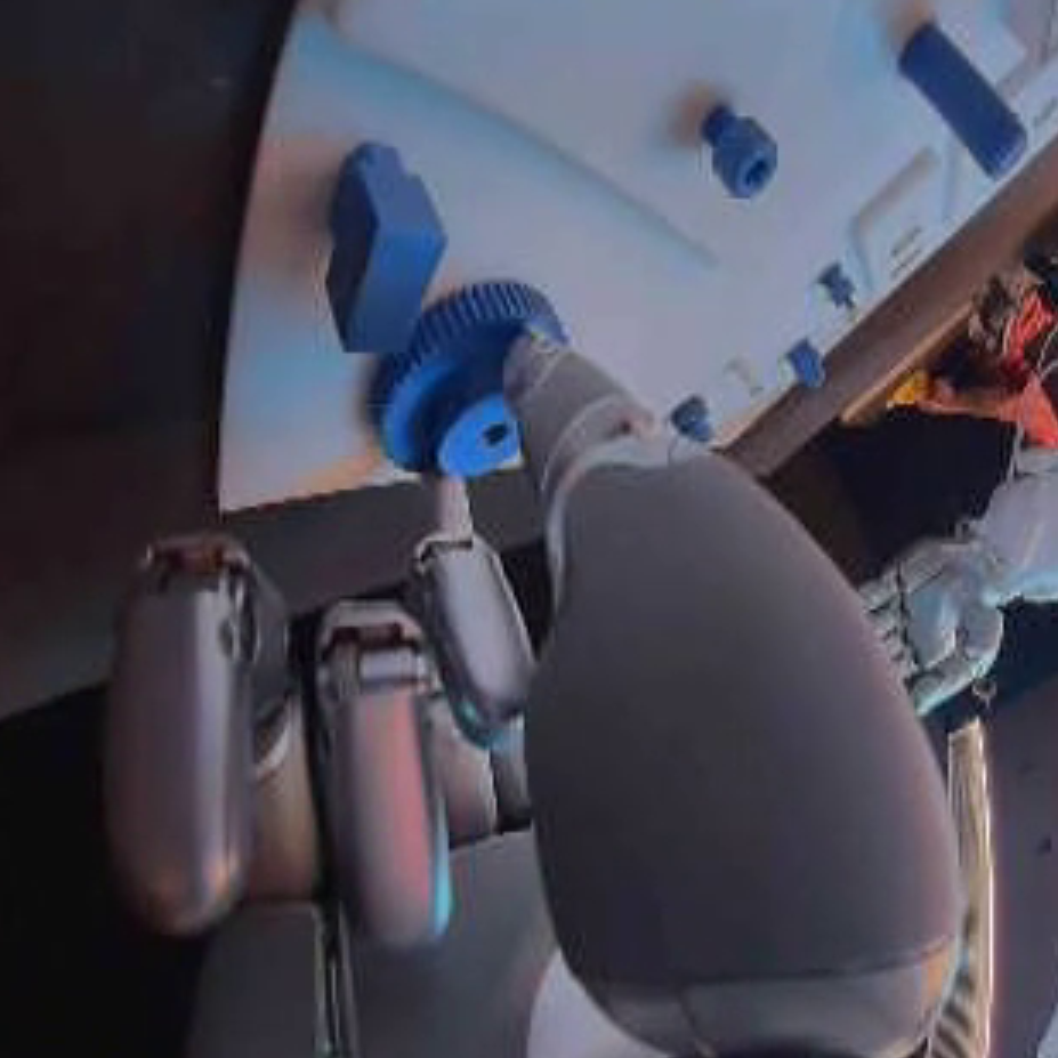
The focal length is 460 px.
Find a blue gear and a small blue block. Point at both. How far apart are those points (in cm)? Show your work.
Blue gear: at (439, 402), depth ≈ 12.4 cm
Small blue block: at (381, 217), depth ≈ 5.9 cm
Gap in the image plane ≈ 1.1 cm
Depth gap = 12.4 - 5.9 = 6.5 cm
Total distance = √(gap in the image plane² + depth gap²) = √(1.1² + 6.5²) = 6.6 cm
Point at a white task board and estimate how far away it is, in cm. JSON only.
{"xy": [559, 128], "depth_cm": 7.0}
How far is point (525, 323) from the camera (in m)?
0.116
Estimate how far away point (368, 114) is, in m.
0.062
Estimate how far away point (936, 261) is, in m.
0.280
